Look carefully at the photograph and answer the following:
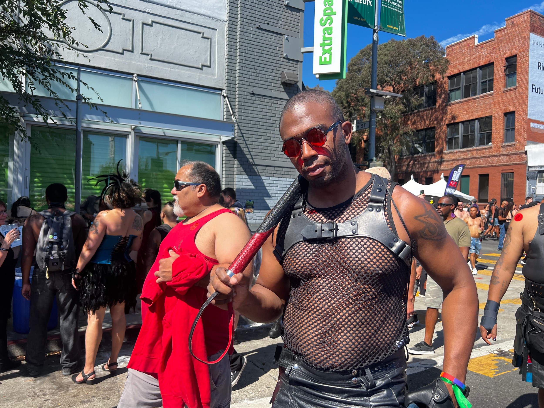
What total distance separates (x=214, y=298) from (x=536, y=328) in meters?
2.65

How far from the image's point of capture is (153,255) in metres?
5.35

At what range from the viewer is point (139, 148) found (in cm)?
962

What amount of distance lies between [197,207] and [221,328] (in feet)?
2.91

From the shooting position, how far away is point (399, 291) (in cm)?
172

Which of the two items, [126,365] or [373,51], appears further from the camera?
[373,51]

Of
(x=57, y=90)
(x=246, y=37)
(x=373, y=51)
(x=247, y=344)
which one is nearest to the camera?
(x=247, y=344)

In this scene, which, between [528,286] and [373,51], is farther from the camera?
[373,51]

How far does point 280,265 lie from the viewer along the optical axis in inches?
75.6

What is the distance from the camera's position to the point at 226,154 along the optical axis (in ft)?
34.4

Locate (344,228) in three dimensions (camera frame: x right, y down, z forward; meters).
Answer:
(0.28, 0.10, 1.71)

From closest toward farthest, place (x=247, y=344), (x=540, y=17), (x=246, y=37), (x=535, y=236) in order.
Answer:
(x=535, y=236) < (x=247, y=344) < (x=246, y=37) < (x=540, y=17)

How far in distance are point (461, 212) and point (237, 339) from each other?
9.45 meters

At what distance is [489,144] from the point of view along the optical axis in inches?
1071

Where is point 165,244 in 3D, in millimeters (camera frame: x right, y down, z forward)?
(-713, 272, 2947)

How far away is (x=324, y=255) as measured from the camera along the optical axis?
1.72 metres

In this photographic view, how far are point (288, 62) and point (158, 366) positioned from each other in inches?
387

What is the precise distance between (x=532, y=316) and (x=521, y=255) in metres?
0.53

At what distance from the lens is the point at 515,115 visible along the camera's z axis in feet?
84.6

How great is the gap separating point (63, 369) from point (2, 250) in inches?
54.8

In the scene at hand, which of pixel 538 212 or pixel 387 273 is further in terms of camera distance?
pixel 538 212

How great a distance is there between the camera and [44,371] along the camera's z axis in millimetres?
4750

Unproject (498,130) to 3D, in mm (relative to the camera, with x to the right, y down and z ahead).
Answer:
(13642, -4405, 26578)
